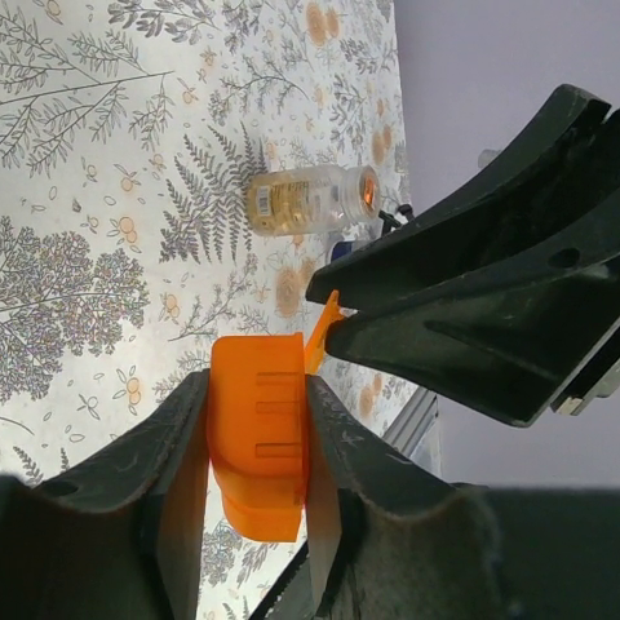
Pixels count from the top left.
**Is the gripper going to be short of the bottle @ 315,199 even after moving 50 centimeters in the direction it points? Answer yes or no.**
No

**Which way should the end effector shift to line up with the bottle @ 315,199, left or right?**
Right

